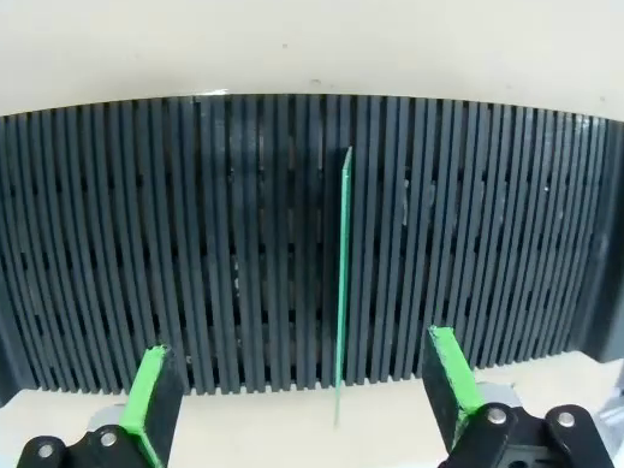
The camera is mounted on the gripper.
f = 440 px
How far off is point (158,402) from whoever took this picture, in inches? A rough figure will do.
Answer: 4 inches
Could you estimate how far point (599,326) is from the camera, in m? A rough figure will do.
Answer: 0.27 metres
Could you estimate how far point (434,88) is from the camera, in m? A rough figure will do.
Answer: 0.24 metres
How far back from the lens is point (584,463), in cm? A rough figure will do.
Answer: 7 centimetres
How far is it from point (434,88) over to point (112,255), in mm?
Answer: 204 millimetres
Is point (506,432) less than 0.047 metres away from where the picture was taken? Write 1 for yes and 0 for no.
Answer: 0
